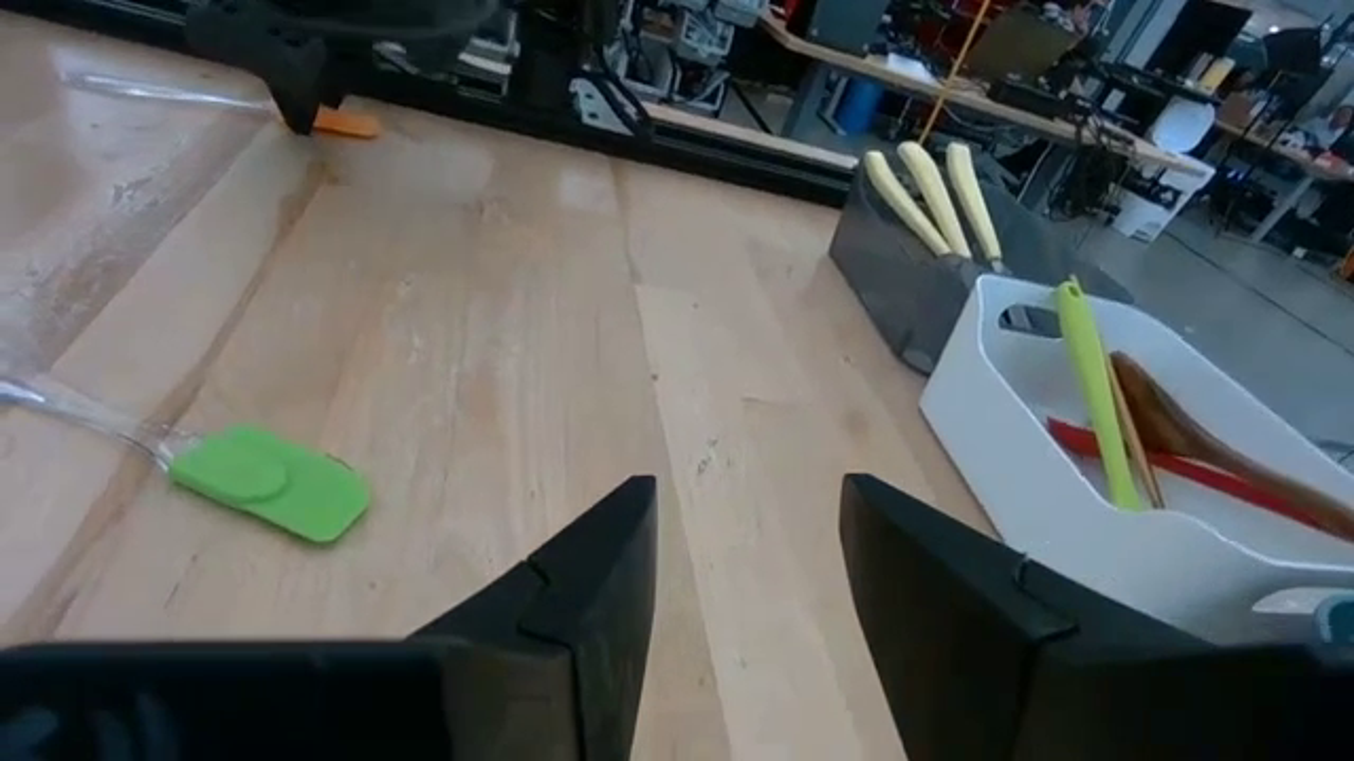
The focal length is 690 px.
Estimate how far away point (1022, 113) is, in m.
2.275
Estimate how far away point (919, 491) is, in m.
0.344
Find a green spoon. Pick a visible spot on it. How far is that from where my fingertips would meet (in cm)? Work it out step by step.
Where the fingertips would meet: pixel (748, 504), depth ≈ 10.9 cm
Green spoon: pixel (265, 476), depth ≈ 23.2 cm
Ahead = object depth − fingertip depth = 23.2 − 10.9 = 12.3 cm
Right of the fingertips ≈ -15.2 cm
Down from the fingertips ≈ 1.2 cm
Straight-line distance = √(ahead² + right² + down²) = √(12.3² + (-15.2)² + 1.2²) = 19.6 cm
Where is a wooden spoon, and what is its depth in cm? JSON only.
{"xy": [1173, 434], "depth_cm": 34.4}
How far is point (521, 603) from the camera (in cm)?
6.5
